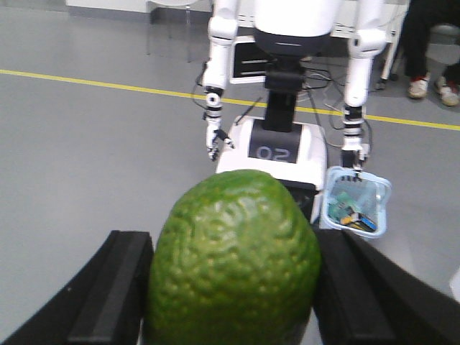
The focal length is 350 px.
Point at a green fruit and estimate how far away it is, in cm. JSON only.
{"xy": [235, 265], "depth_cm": 9.4}
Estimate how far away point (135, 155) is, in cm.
208.0
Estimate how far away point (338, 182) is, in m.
1.44
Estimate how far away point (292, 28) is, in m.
1.13
